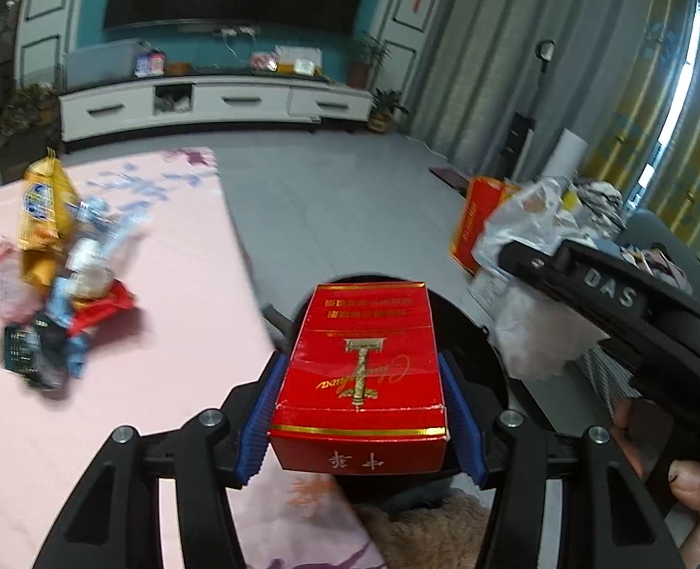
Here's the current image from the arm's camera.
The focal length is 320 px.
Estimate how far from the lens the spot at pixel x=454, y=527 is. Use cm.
17.9 cm
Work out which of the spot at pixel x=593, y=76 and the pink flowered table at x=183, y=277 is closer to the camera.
The pink flowered table at x=183, y=277
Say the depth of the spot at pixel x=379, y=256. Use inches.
43.9 in
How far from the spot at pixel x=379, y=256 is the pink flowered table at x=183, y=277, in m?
0.876 m
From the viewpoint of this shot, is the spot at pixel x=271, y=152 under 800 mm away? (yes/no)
No
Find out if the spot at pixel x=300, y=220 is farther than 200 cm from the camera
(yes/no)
No
